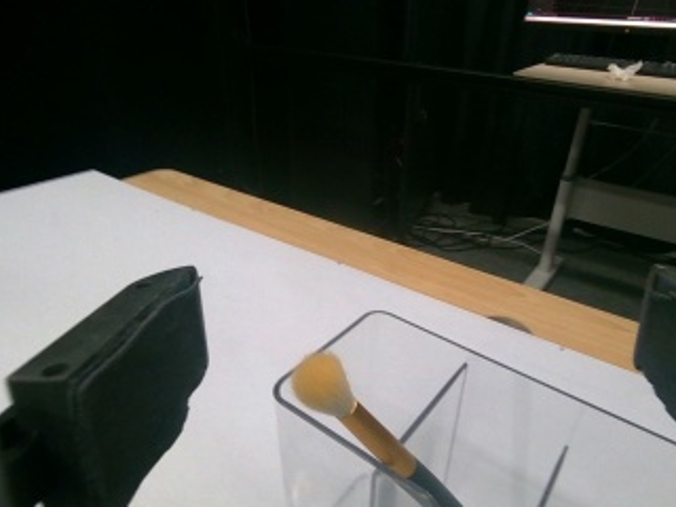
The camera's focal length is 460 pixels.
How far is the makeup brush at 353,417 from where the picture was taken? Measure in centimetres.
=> 11.3 centimetres
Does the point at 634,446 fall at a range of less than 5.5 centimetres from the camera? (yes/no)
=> No
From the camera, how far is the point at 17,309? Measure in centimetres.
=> 36.2 centimetres
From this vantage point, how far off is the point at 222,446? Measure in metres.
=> 0.253 metres
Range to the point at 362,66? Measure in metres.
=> 1.127 metres
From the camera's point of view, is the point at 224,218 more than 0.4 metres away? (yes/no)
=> Yes
